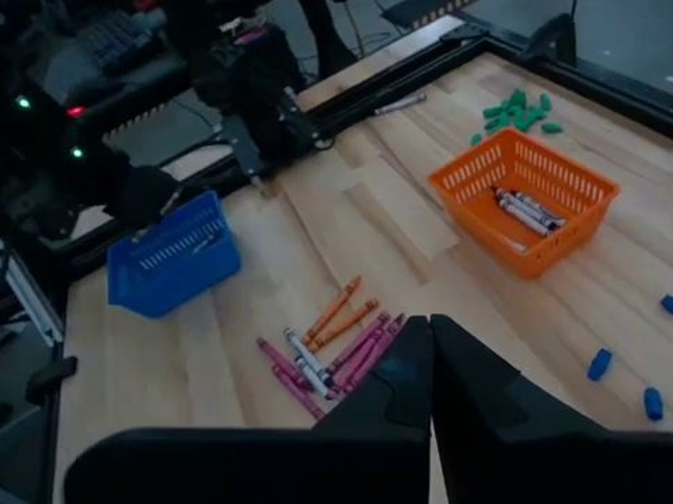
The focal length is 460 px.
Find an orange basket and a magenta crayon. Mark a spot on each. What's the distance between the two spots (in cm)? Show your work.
Orange basket: pixel (511, 161), depth ≈ 50.6 cm
Magenta crayon: pixel (283, 377), depth ≈ 43.3 cm
Offset in the image plane ≈ 32.2 cm
Depth offset = 50.6 - 43.3 = 7.3 cm
Total distance = √(offset in the image plane² + depth offset²) = √(32.2² + 7.3²) = 33.0 cm
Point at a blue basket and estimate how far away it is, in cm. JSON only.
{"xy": [159, 258], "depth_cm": 60.1}
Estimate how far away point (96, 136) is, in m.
0.446
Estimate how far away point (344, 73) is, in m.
0.823
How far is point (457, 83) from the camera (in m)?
0.687
